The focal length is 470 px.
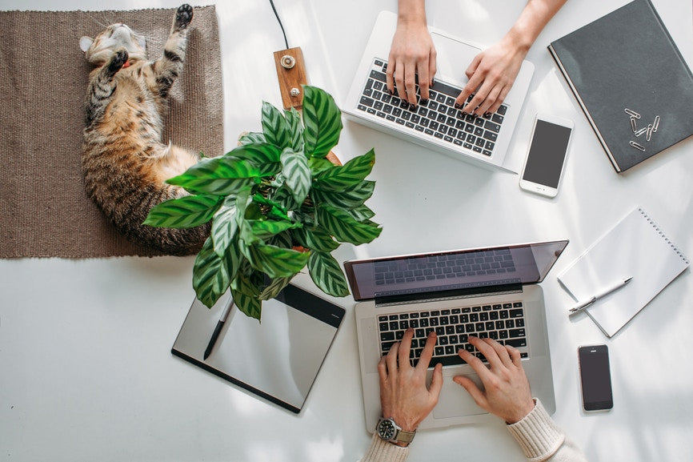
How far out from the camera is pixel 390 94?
1.02 meters

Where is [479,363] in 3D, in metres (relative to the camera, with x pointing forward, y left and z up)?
(1.04, -0.29, -0.29)

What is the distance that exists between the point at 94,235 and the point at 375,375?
0.74 meters

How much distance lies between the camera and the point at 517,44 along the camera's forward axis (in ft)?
3.43

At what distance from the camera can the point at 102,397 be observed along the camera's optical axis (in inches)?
42.6

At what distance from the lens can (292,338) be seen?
3.49ft

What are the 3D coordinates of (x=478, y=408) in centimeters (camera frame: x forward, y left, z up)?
(106, -30, -40)

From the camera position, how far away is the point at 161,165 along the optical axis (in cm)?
111

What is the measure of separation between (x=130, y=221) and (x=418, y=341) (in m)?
0.70

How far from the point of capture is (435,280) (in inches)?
40.1

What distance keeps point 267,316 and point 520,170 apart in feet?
2.19

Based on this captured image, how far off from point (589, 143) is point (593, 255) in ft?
0.84

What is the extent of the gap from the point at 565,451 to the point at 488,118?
736 mm

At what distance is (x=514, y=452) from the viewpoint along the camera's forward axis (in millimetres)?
1064

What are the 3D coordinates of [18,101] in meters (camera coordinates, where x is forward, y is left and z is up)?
(1.13, 0.79, 0.31)

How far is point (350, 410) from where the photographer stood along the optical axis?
3.51 feet

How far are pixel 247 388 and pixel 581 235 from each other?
838mm

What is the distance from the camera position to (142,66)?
1143 mm
